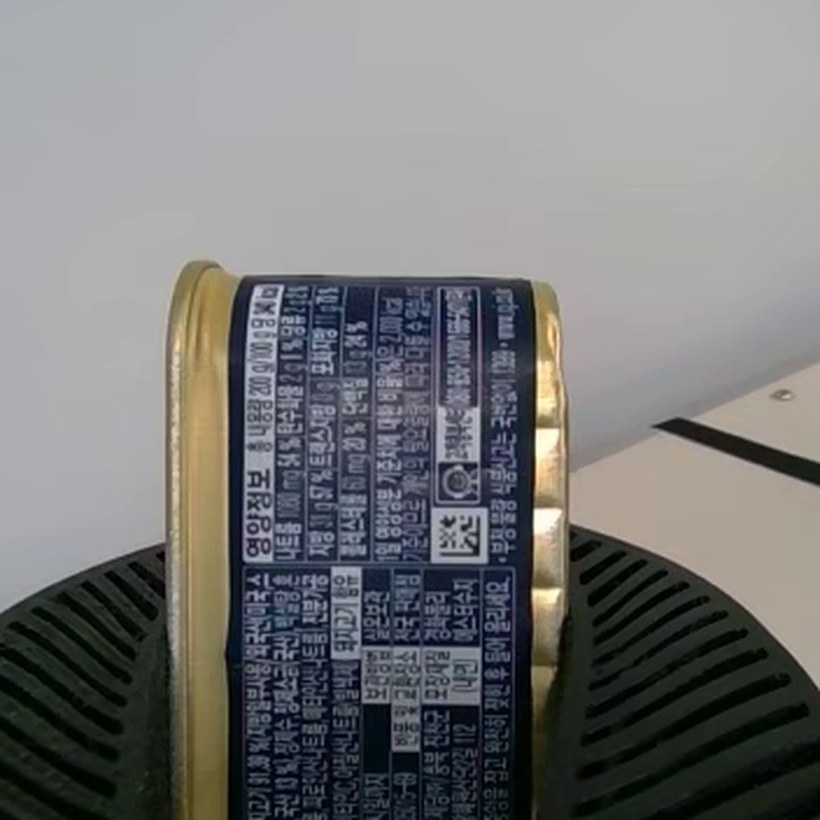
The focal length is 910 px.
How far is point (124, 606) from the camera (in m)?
0.112
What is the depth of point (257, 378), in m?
0.103
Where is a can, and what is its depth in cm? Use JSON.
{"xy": [369, 429], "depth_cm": 10.4}
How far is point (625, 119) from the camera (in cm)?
54.5
